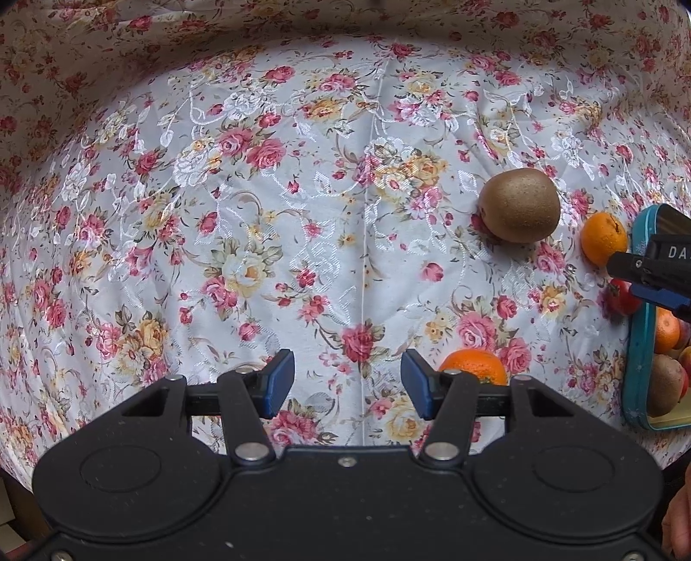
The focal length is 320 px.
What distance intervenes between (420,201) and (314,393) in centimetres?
14.4

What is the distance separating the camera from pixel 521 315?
0.655 feet

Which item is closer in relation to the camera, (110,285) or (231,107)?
(110,285)

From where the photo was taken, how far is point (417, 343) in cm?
19.6

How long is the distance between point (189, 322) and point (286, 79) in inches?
8.25

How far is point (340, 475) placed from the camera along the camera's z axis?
0.175 ft

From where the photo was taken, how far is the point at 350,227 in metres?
0.208

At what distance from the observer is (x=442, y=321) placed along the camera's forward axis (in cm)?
19.9

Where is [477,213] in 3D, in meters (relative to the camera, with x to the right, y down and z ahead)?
(0.091, -0.048, 0.212)

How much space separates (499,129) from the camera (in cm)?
22.8

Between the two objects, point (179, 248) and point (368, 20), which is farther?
point (368, 20)

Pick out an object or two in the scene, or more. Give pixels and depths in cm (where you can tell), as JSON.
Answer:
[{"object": "red tomato", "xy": [622, 298], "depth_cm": 18.1}, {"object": "teal tin tray", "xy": [633, 345]}, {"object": "brown kiwi", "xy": [521, 205], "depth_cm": 17.4}]

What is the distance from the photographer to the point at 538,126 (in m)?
0.230

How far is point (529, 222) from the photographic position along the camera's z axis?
176 millimetres

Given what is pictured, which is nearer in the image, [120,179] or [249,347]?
[249,347]

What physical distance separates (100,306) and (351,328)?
191 millimetres

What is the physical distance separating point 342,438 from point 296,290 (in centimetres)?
9.8

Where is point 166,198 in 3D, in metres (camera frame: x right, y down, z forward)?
(-0.138, -0.063, 0.211)
